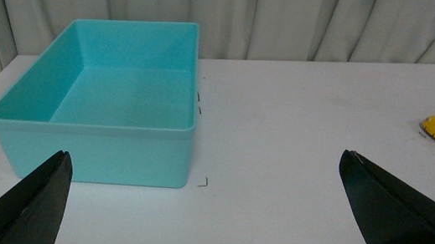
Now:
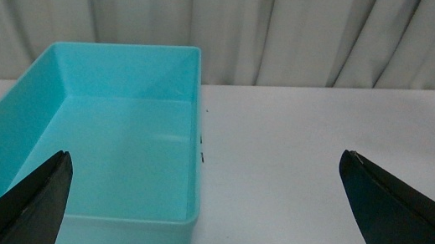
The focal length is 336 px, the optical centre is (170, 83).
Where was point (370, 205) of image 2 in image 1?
on the gripper
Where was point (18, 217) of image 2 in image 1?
on the gripper
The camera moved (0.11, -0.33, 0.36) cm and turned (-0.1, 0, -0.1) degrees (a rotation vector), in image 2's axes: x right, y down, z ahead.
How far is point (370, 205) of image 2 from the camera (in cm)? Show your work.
Match in image 1: it moves with the camera, so can't triangulate
Depth by eye ≈ 8.7 cm
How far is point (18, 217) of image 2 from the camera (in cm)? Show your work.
Match in image 1: it moves with the camera, so can't triangulate
Depth by eye ≈ 7.1 cm
